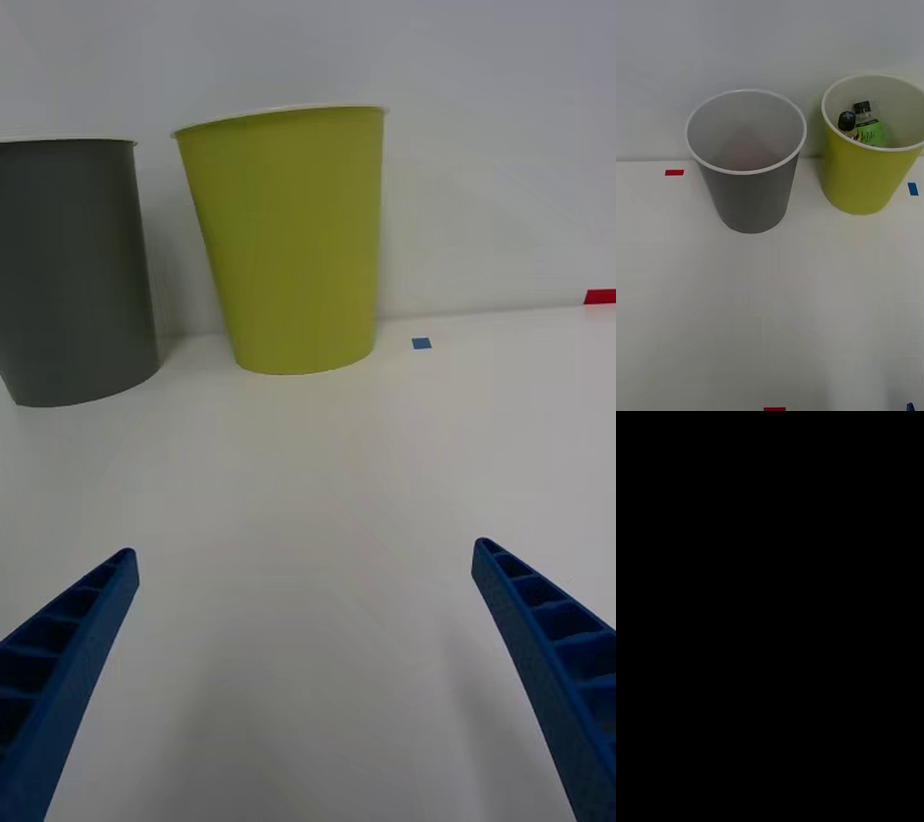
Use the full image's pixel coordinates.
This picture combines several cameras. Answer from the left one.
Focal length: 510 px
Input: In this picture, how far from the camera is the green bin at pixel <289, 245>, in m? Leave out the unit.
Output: 0.445
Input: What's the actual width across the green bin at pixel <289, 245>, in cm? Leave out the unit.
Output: 17.0
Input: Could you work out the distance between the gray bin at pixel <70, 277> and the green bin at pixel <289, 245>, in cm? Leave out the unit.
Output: 19.6
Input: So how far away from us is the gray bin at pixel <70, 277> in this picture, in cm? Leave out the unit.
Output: 44.6
